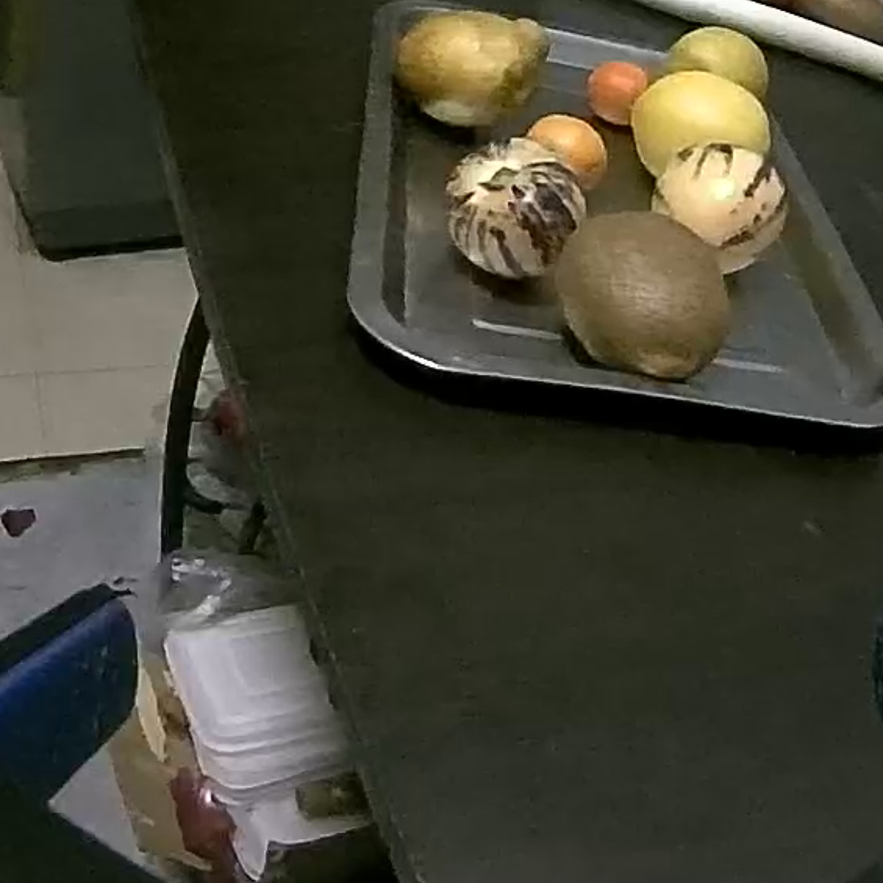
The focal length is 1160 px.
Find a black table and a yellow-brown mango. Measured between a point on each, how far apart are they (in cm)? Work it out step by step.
Black table: pixel (654, 568), depth ≈ 33.2 cm
Yellow-brown mango: pixel (469, 67), depth ≈ 48.5 cm
Difference across the image ≈ 18.9 cm
Depth difference = 48.5 - 33.2 = 15.3 cm
Straight-line distance = sqrt(difference across the image^2 + depth difference^2) = sqrt(18.9^2 + 15.3^2) = 24.3 cm
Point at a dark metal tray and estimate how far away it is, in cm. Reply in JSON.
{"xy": [810, 388], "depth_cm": 42.4}
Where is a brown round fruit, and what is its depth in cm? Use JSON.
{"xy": [641, 297], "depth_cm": 38.1}
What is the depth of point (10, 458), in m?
1.250
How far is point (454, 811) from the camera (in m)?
0.252
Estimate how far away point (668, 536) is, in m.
0.345
